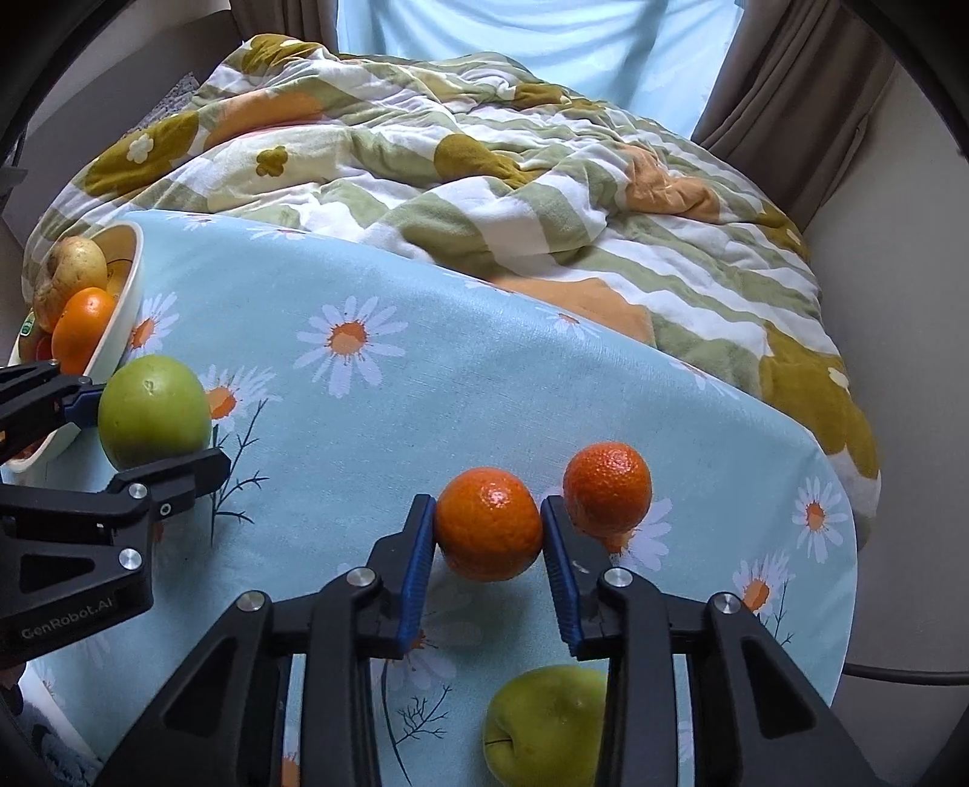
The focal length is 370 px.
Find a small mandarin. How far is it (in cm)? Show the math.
Location: (486, 514)
Endpoints: (440, 546), (534, 503)
Span in pixels = √((534 − 440)² + (546 − 503)²) = 103 px
Real span ≈ 3.2 cm
Depth = focal length × real span / span in pixels = 370 × 3.2 / 103 = 11.5 cm
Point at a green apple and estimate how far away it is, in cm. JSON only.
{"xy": [543, 722], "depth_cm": 8.1}
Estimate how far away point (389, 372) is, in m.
0.163
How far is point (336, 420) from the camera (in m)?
0.152
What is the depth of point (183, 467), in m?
0.097
